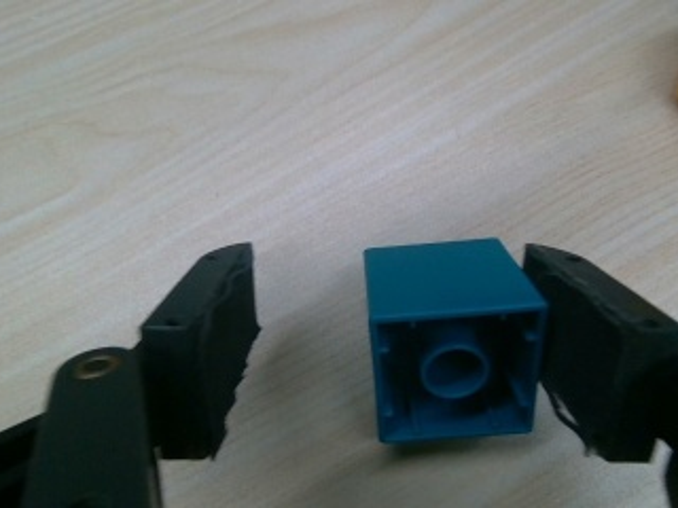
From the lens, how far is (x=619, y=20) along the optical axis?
14.0cm

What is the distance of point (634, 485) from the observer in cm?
9.6

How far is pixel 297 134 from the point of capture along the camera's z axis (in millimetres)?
137

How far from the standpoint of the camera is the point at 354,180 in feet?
0.424

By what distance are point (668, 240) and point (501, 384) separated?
0.069 m

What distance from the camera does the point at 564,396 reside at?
0.246 feet

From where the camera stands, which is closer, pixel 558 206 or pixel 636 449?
pixel 636 449

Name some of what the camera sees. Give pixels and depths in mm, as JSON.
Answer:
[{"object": "teal-blue brick", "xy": [450, 329], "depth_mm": 76}]

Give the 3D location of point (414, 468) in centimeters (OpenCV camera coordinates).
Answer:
(1.7, 4.8, 10.2)

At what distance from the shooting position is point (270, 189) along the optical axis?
131 mm

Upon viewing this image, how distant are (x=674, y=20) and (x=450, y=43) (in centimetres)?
6.9

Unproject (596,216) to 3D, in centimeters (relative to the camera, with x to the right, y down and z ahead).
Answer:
(6.7, -1.0, 11.8)

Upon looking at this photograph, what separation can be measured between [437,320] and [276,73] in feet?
0.338

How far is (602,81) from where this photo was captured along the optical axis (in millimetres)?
133

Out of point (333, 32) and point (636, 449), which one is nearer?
point (636, 449)

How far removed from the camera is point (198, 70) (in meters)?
0.149

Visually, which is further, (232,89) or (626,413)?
(232,89)

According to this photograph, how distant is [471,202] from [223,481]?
0.304 feet
